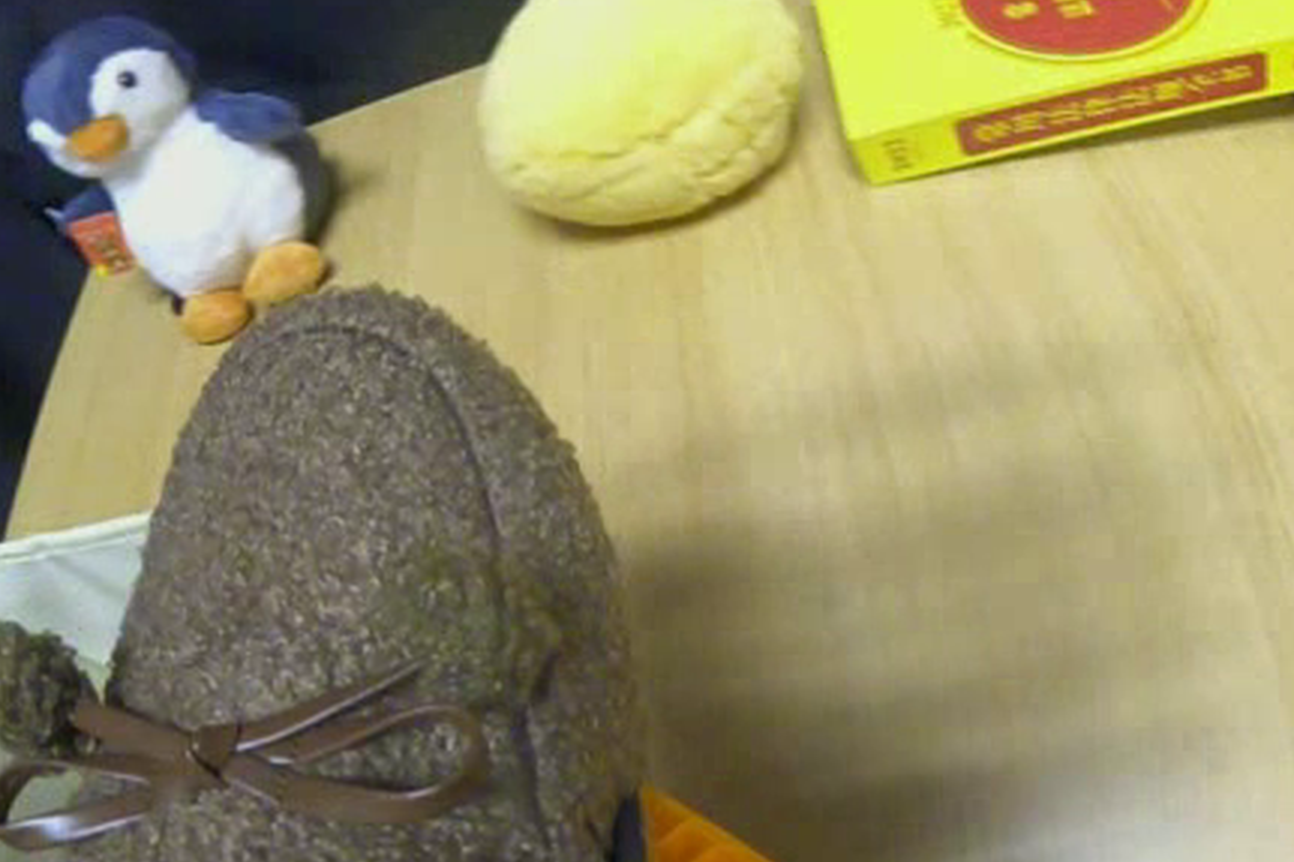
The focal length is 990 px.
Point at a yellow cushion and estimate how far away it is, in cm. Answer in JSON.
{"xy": [640, 85], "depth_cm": 43.8}
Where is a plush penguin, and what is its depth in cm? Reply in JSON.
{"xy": [184, 172], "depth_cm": 53.7}
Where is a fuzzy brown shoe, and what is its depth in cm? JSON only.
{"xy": [364, 638], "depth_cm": 13.2}
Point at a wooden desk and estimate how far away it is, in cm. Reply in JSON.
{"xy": [1280, 548], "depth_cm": 31.3}
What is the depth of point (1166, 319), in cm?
38.2
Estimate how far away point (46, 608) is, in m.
0.344
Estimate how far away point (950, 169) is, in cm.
47.2
